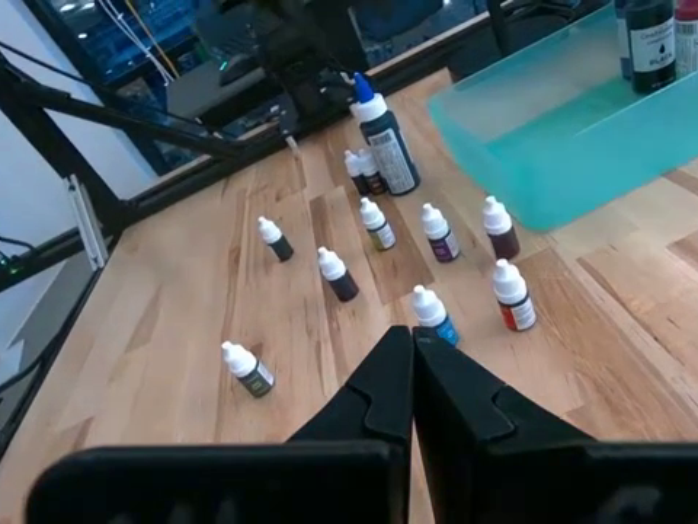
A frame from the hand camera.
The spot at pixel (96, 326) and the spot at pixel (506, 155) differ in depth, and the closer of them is the spot at pixel (506, 155).
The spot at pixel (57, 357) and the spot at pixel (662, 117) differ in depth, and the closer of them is the spot at pixel (662, 117).
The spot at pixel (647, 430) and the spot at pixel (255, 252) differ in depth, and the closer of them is the spot at pixel (647, 430).
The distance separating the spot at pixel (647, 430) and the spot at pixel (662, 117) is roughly 20.1 cm.
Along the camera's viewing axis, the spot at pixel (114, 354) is 47.9 cm out.
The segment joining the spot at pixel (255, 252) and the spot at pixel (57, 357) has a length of 25.0 cm.
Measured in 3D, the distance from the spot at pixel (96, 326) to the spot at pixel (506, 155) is 48.5 cm.
